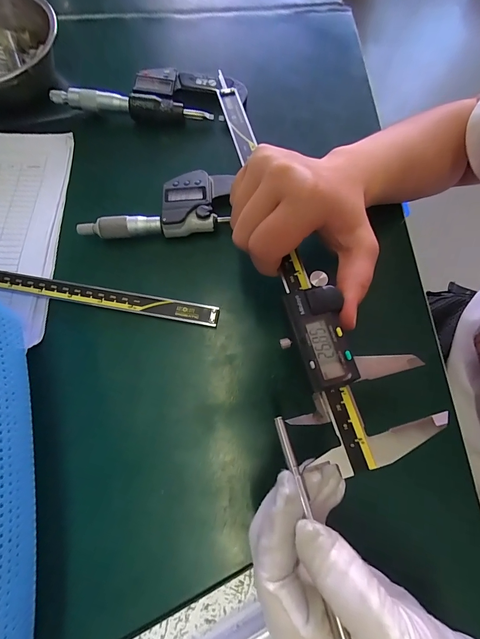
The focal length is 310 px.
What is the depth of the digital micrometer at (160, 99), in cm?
30.6
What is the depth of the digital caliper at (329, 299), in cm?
20.3
